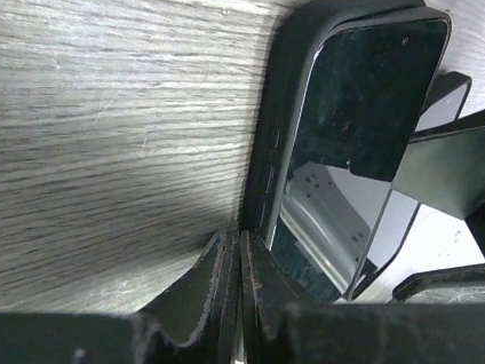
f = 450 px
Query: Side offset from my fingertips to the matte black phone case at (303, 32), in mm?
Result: right: 18
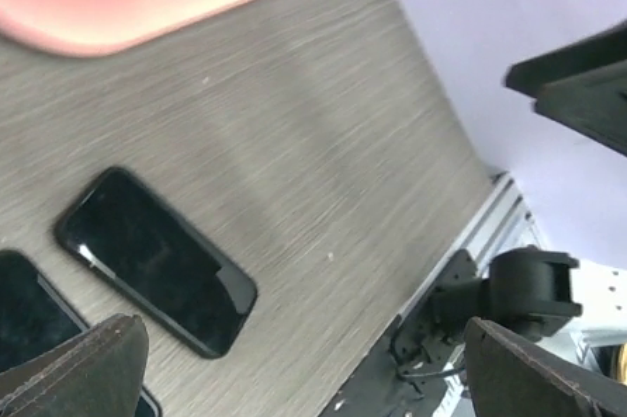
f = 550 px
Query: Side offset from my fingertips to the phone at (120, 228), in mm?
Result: left: 130
